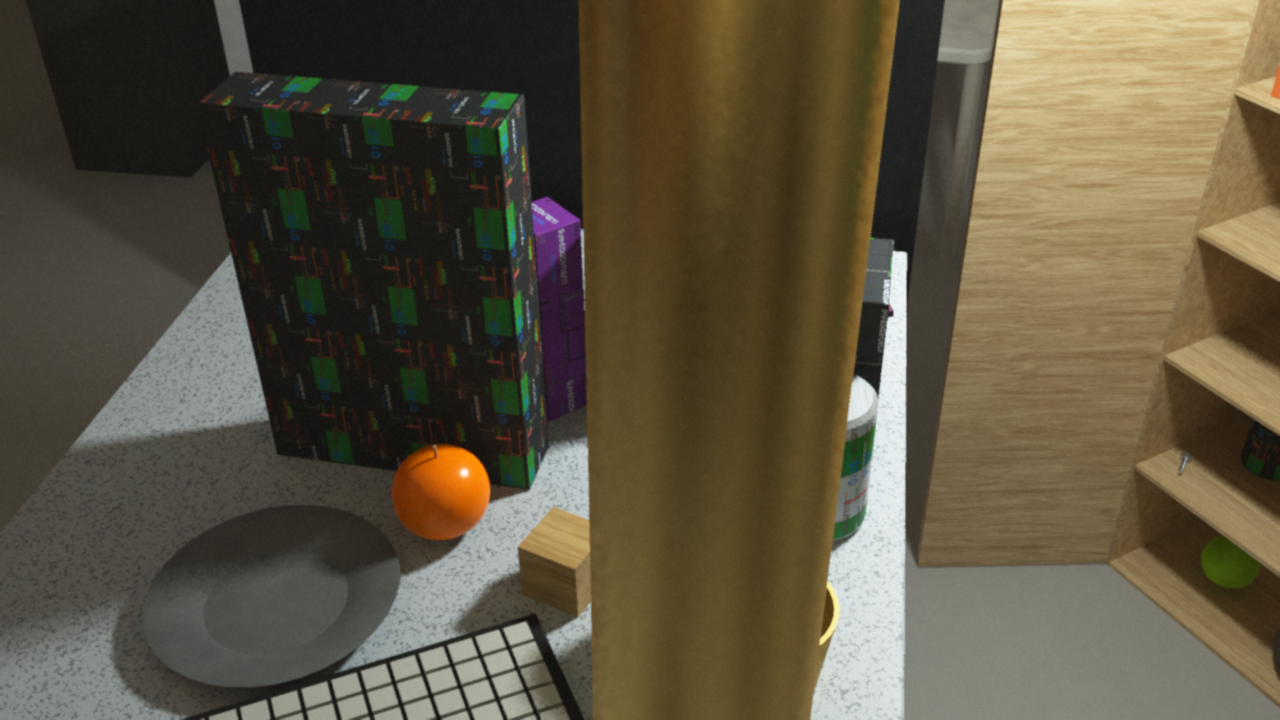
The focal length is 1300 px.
Judging by eye, the point at (531, 385) is 38 in from the camera.
Judging by eye, the point at (199, 650) is 34 in from the camera.
Judging by eye, the plate at (271, 596) is 36 in from the camera.
Judging by eye, the point at (1, 206) is 116 in from the camera.
Judging by eye, the point at (175, 501) is 39 in from the camera.
Judging by eye, the block at (557, 562) is 34 in from the camera.
Along the camera's viewing axis, the box at (385, 267) is 36 in out.
